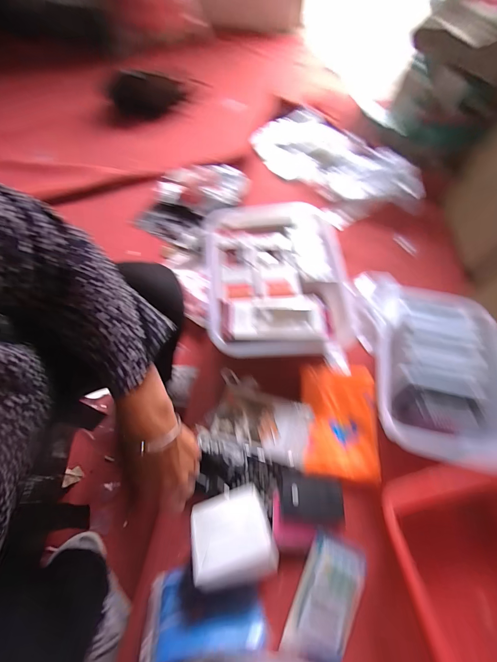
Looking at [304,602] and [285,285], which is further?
[285,285]

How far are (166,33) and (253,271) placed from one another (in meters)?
1.81

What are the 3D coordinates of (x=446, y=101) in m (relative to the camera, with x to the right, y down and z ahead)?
(0.513, -0.596, 0.772)

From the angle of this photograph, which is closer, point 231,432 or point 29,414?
point 29,414

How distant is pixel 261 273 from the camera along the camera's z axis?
59.8cm

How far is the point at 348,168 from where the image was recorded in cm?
82.2

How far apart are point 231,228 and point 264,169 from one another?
1.289 feet

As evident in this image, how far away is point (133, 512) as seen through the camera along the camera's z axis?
61.1cm

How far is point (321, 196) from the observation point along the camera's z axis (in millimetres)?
830

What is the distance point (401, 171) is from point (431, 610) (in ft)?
2.98

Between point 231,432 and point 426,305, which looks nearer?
point 231,432

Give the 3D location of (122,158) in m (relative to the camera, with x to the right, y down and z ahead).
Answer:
(-0.647, -0.886, 1.525)

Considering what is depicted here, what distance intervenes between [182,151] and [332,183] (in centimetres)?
92.3

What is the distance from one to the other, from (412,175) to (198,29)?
64.67 inches

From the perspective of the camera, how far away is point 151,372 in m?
0.31

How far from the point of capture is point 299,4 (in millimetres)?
1819

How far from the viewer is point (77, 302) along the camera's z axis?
0.29 m

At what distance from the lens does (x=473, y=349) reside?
0.52m

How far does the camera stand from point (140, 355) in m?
0.31

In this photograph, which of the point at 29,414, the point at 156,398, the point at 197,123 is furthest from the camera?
the point at 197,123

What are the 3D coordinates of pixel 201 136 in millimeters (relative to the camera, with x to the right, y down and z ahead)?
(-213, -890, 1356)

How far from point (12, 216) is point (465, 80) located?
99.6 centimetres

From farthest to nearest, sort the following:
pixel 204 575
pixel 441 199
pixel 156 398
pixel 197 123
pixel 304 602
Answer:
pixel 197 123, pixel 441 199, pixel 304 602, pixel 204 575, pixel 156 398
